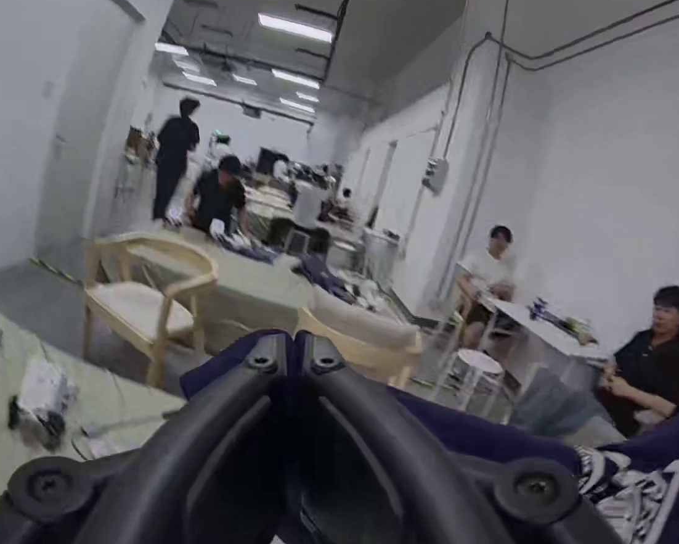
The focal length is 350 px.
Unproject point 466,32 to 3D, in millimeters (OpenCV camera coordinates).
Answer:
(1837, -3096, 3777)

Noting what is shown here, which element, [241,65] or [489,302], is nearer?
[489,302]

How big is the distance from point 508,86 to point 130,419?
432.0 centimetres

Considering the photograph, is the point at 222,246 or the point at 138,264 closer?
the point at 138,264

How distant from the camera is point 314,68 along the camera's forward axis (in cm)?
767.5

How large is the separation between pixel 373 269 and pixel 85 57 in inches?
187.04

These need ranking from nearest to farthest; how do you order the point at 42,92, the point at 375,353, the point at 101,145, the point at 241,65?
the point at 375,353 < the point at 42,92 < the point at 101,145 < the point at 241,65

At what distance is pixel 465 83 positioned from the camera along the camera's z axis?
3.686 m

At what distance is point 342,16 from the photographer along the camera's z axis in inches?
171.14

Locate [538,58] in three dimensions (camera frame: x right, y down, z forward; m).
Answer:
(2.402, -2.293, 3.130)

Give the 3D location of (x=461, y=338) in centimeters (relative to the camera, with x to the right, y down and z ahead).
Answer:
(105.2, 60.4, 294.5)

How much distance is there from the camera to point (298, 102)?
23.743 feet

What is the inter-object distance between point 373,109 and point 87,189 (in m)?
6.597

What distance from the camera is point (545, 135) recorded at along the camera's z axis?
3.030m

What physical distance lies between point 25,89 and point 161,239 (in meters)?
1.423

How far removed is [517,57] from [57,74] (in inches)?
179.20

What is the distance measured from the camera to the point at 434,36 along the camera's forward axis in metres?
6.612

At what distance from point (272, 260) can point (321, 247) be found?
2.581 metres

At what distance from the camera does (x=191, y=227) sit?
9.592 ft

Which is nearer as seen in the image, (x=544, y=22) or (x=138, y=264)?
(x=138, y=264)

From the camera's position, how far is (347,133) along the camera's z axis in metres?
7.579

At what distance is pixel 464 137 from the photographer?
355.2 cm

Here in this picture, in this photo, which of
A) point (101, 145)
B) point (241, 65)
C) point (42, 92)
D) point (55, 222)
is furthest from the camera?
point (241, 65)
